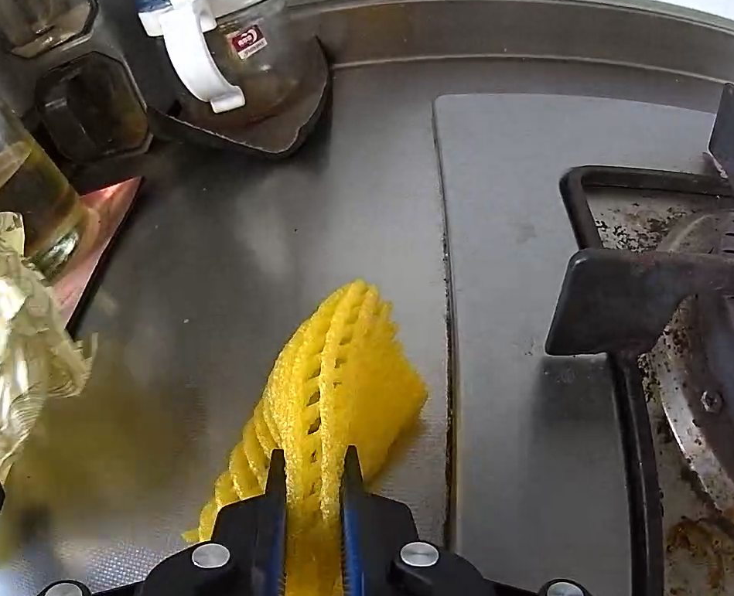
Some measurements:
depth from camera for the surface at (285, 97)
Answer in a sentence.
The surface at (285, 97) sits about 0.260 m away.
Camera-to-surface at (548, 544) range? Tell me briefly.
0.104 m or so.
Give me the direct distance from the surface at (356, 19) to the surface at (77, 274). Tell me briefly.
roughly 0.243 m
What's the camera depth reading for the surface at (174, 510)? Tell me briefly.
Depth: 0.131 m.
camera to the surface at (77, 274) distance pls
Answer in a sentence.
Its depth is about 0.204 m.
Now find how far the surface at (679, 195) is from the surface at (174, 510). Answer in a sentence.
My estimate is 0.240 m.
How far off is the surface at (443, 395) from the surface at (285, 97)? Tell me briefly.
Close to 0.201 m.
